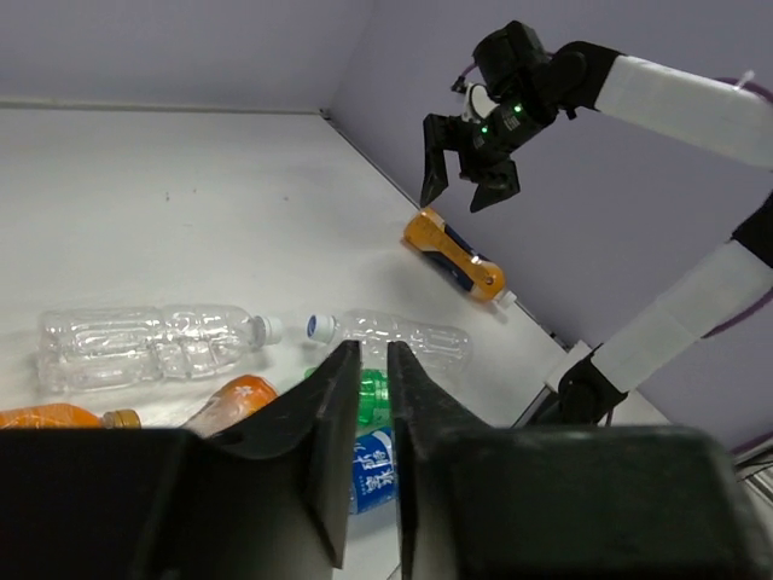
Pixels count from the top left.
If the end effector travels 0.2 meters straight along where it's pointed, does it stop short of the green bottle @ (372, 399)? Nope
